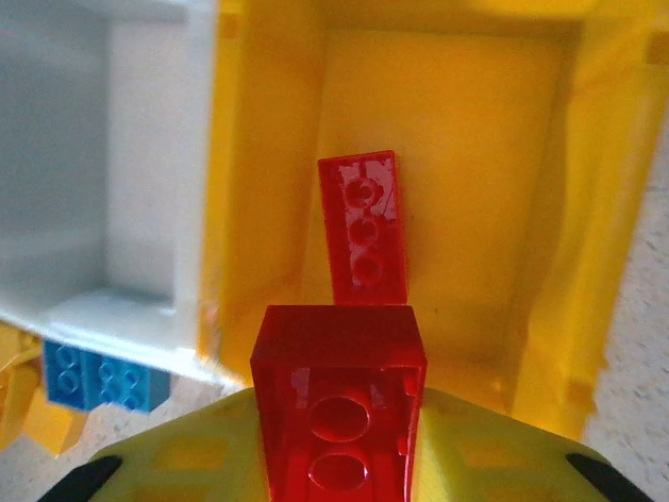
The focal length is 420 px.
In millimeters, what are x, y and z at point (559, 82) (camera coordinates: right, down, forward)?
(90, -67, 165)

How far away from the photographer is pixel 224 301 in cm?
13.8

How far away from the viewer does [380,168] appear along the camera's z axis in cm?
16.4

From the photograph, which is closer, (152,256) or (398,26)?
(398,26)

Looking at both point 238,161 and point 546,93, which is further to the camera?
point 546,93

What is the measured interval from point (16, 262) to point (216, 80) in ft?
0.433

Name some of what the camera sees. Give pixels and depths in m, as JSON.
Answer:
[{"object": "red brick", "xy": [338, 401], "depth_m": 0.077}]

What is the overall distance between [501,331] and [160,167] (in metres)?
0.193

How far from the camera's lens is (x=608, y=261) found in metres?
0.109

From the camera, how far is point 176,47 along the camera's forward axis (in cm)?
20.4

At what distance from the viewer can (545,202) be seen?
0.529 feet

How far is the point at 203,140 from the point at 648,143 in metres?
0.121

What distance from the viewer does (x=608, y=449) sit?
0.188m

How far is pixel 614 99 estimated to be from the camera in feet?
0.368

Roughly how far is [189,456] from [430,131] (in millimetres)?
158

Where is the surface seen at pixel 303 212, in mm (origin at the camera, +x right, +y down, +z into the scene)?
(-14, -18, 195)

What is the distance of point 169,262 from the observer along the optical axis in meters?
0.233

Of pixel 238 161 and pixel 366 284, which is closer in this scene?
pixel 238 161
